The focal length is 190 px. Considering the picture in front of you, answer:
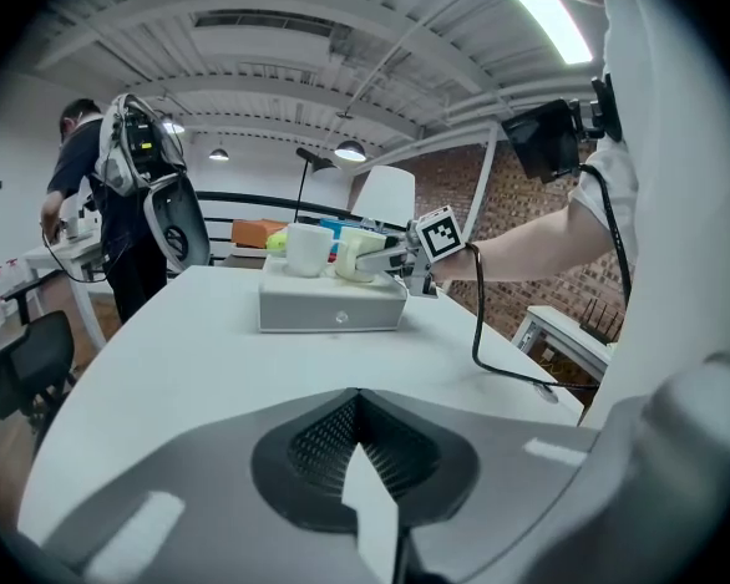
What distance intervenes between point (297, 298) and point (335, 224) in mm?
614

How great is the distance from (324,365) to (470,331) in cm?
37.2

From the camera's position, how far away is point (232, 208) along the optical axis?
3.775m

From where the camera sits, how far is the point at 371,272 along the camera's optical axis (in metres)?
0.335

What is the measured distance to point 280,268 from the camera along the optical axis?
0.303 metres

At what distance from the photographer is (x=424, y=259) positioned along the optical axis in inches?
11.75

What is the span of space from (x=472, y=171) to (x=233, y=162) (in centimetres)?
543.6

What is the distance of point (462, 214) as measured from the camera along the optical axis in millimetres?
2265

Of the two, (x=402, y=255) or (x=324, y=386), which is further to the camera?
(x=402, y=255)

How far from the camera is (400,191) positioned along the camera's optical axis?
0.528 metres

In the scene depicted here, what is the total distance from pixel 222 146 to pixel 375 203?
19.218ft

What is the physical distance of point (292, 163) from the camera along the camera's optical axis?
14.683 ft

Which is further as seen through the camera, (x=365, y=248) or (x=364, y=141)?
(x=364, y=141)

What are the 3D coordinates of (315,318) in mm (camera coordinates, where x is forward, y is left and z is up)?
(277, 75, -40)

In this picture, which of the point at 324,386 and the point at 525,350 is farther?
the point at 525,350

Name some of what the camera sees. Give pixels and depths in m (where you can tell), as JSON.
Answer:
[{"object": "box", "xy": [334, 306], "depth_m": 0.281}, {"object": "black cable", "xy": [478, 350]}]

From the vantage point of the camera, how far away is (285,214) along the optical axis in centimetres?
450.6

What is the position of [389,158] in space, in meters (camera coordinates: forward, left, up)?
(3.941, -0.602, 3.182)
